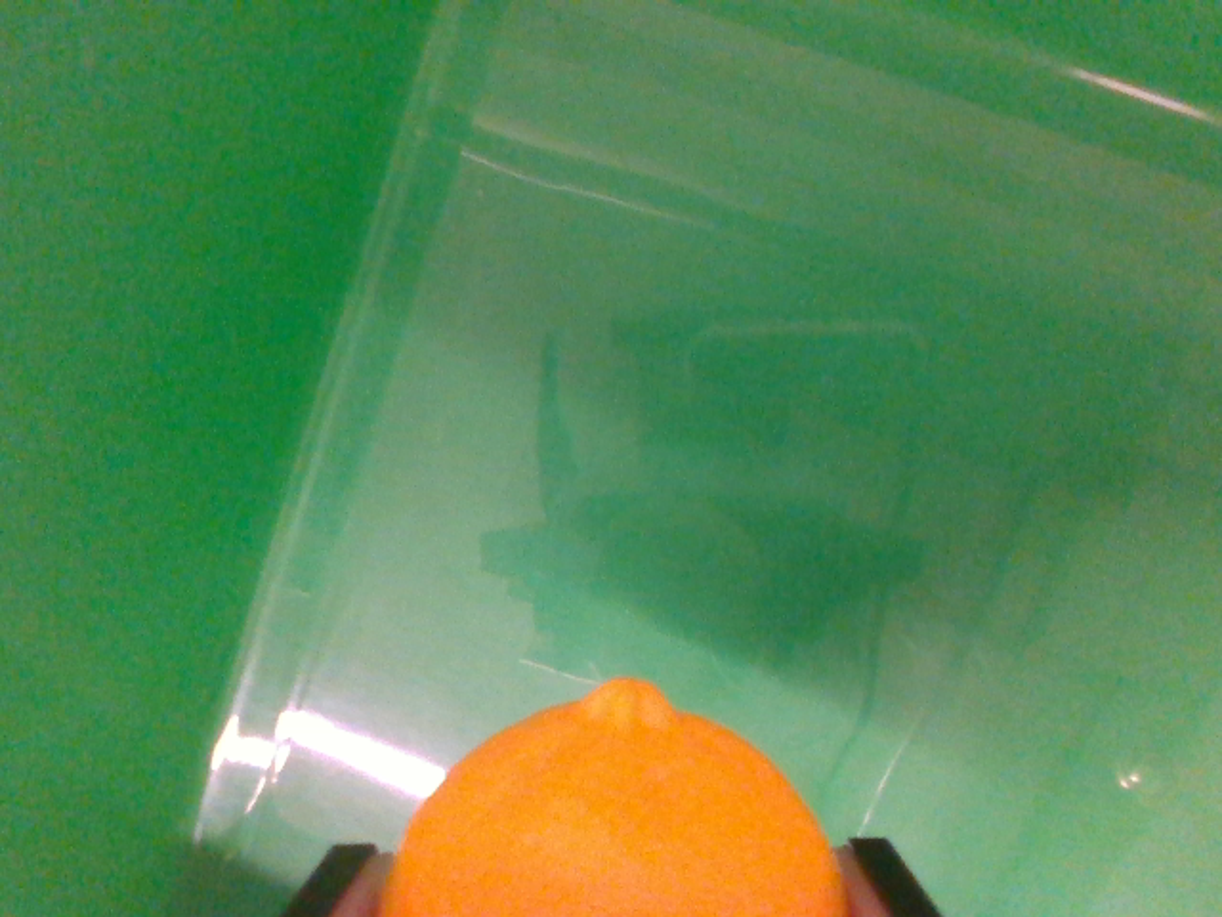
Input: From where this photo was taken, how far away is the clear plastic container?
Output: 22.2 centimeters
